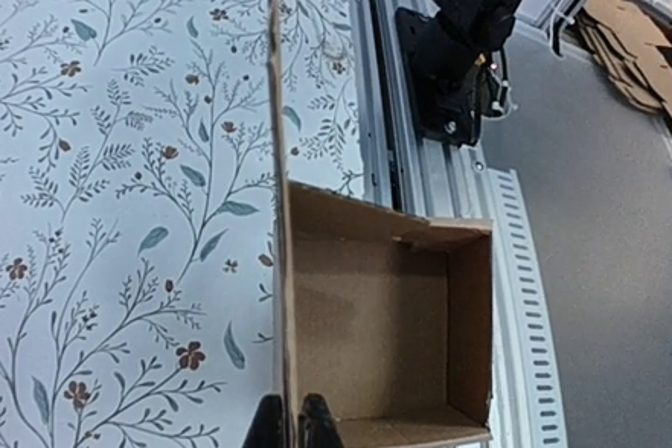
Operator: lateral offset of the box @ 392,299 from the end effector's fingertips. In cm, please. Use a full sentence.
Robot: Relative to the jaws, the side-to-side position of the box @ 392,299 is 5.1 cm to the right.
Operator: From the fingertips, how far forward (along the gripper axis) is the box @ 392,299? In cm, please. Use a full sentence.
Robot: Along the gripper's pointing direction, the box @ 392,299 lies ahead of the fingertips by 14.0 cm.
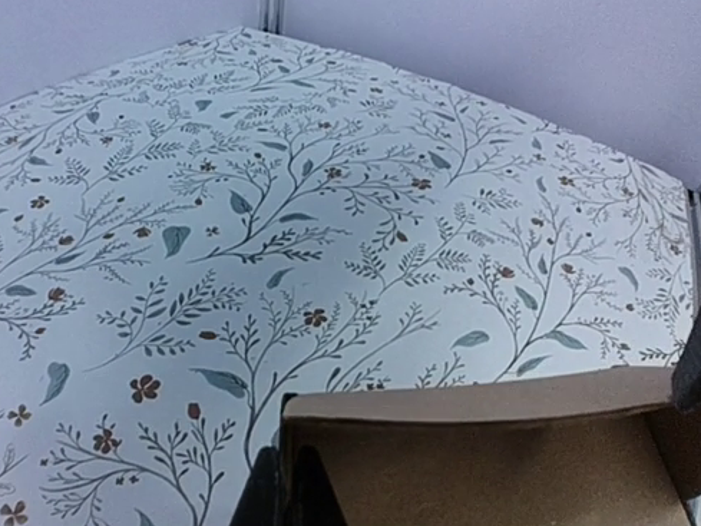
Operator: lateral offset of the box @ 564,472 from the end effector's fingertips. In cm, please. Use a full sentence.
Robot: Relative to the jaws, the side-to-side position of the box is 7.1 cm to the right.
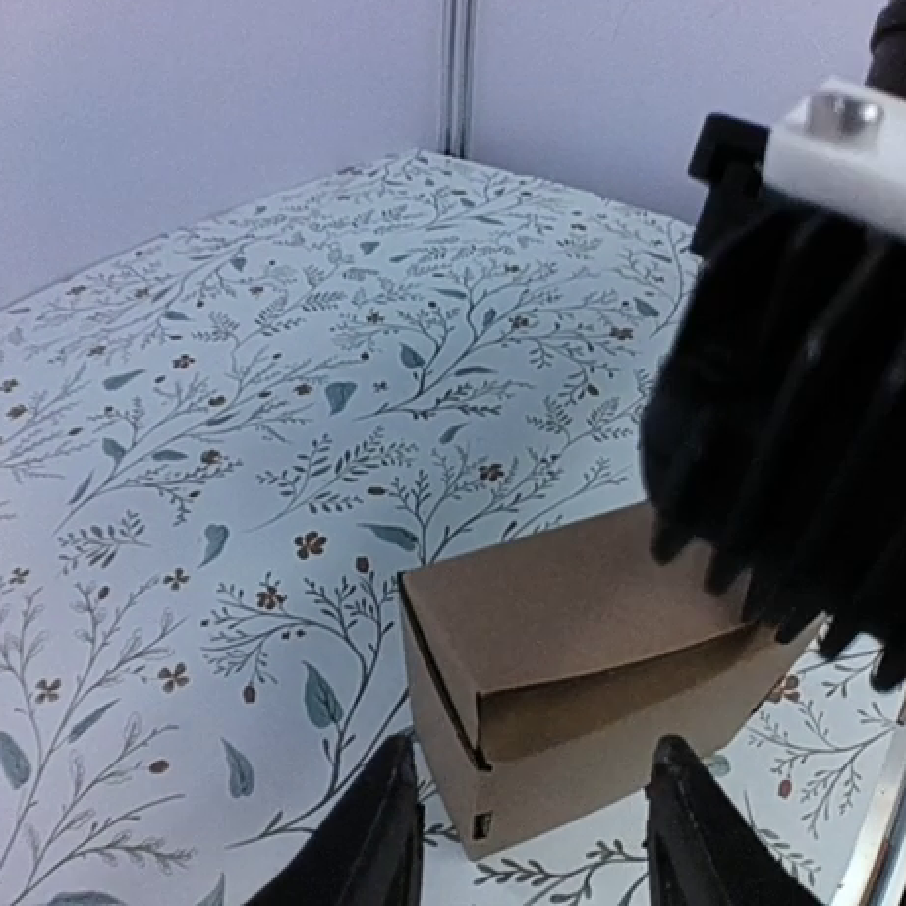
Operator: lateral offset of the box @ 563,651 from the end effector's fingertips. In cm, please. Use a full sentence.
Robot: Relative to the jaws, the side-to-side position of the box is 0.6 cm to the right.
